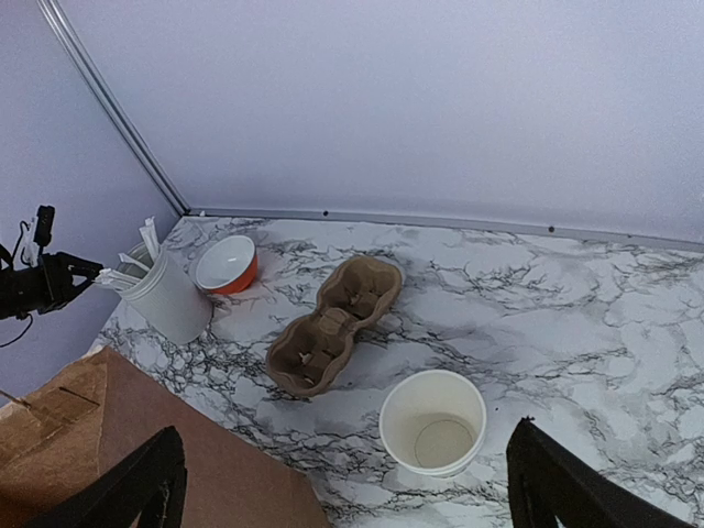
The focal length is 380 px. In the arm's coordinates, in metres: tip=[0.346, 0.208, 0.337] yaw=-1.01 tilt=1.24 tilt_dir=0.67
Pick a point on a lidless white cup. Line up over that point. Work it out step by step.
Lidless white cup: at (433, 413)
Going straight down, the gripper lands at: (443, 521)
Error right in the picture: about 0.006 m (as if seen from straight overhead; perspective puts the point's pixel left of the landing spot)
Error up in the picture: about 0.109 m
Picture right, in the arm's axes = (cos(yaw), sin(yaw)) = (cos(-1.01), sin(-1.01)) = (0.532, -0.847)
Picture up, in the arm's axes = (-sin(yaw), cos(yaw)) = (0.847, 0.532)
Move = error right * picture right + error up * picture up = 0.006 * (0.532, -0.847) + 0.109 * (0.847, 0.532) = (0.096, 0.053) m
Goal = tip + move = (0.346, 0.208) + (0.096, 0.053) = (0.442, 0.261) m
Length of the move = sqrt(0.096^2 + 0.053^2) = 0.110 m
Lined up before moving (within 0.02 m)? 0.110 >= 0.02, so no
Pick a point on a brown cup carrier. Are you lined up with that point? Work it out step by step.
Brown cup carrier: at (309, 354)
Going straight down, the gripper lands at: (443, 521)
Error right in the picture: about -0.149 m
Error up in the picture: about 0.231 m
Picture right, in the arm's axes = (cos(yaw), sin(yaw)) = (cos(-1.01), sin(-1.01)) = (0.532, -0.847)
Picture up, in the arm's axes = (-sin(yaw), cos(yaw)) = (0.847, 0.532)
Move = error right * picture right + error up * picture up = -0.149 * (0.532, -0.847) + 0.231 * (0.847, 0.532) = (0.116, 0.249) m
Goal = tip + move = (0.346, 0.208) + (0.116, 0.249) = (0.462, 0.457) m
Length of the move = sqrt(0.116^2 + 0.249^2) = 0.275 m
Lined up (within 0.02 m)? 0.275 >= 0.02, so no
